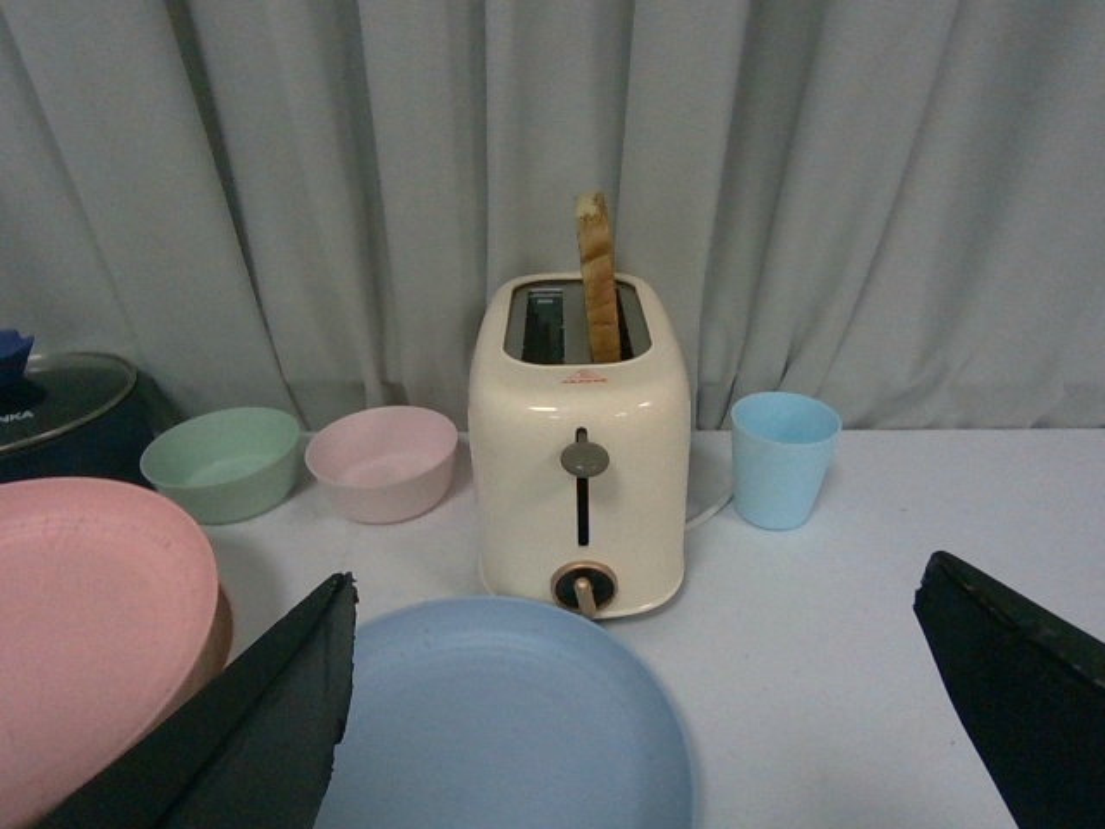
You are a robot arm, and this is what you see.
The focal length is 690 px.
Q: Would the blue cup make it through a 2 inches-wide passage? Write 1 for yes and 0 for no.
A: 0
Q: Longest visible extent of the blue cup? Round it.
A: 4 inches
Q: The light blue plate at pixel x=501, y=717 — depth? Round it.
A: 15 inches
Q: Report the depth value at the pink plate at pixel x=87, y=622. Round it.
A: 17 inches
